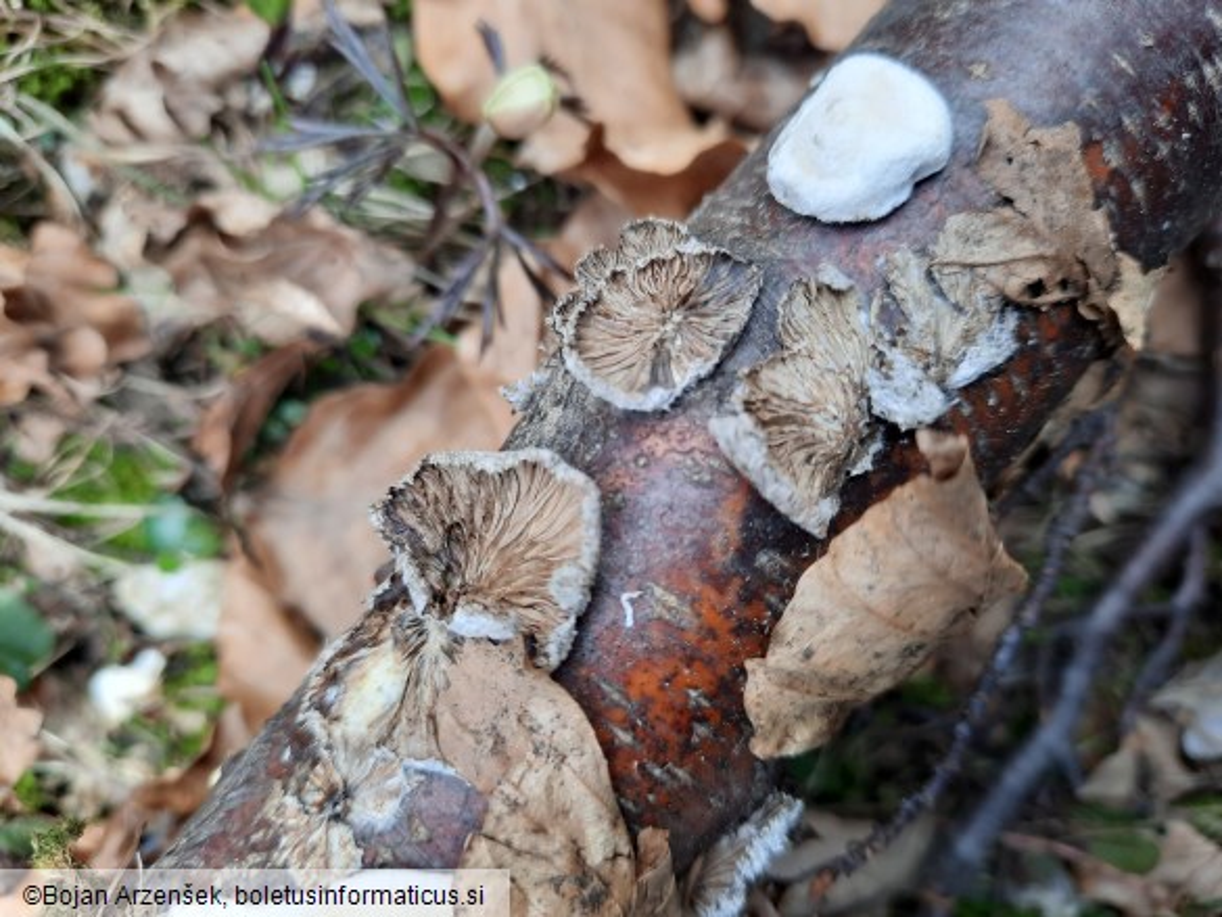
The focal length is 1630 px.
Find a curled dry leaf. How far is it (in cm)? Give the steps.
Pixel: (880, 602)
Opposite edges: (755, 753), (976, 481)
Size in the image = √((976 - 755)² + (753 - 481)²) = 350 px
Actual size ≈ 3.4 cm
Distance = focal length × actual size / size in the image = 1630 × 3.4 / 350 = 15.8 cm
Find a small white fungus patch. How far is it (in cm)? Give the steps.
Pixel: (861, 140)
Opposite edges: (780, 201), (934, 86)
Size in the image = √((934 - 780)² + (201 - 86)²) = 192 px
Actual size ≈ 1.9 cm
Distance = focal length × actual size / size in the image = 1630 × 1.9 / 192 = 16.1 cm
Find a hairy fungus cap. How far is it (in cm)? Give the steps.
Pixel: (805, 406)
Opposite edges: (784, 512), (828, 276)
Size in the image = √((828 - 784)² + (512 - 276)²) = 240 px
Actual size ≈ 2.3 cm
Distance = focal length × actual size / size in the image = 1630 × 2.3 / 240 = 15.6 cm
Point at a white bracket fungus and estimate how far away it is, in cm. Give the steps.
Pixel: (496, 544)
Opposite edges: (393, 487), (588, 596)
Size in the image = √((588 - 393)² + (596 - 487)²) = 223 px
Actual size ≈ 2.1 cm
Distance = focal length × actual size / size in the image = 1630 × 2.1 / 223 = 15.3 cm
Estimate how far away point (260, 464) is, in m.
0.23
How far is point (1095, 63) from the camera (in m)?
0.17
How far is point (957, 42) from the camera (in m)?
0.17
